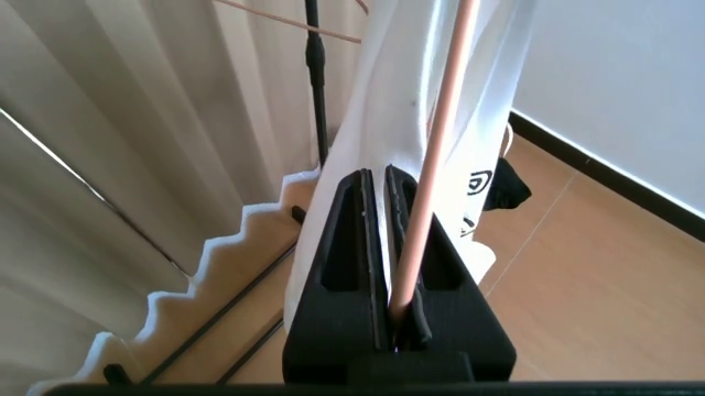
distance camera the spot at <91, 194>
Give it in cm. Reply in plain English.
Roughly 73.2 centimeters.
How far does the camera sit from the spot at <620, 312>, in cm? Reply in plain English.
Estimated at 118.5 centimeters.
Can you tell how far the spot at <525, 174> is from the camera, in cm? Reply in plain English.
About 150.7 centimeters.
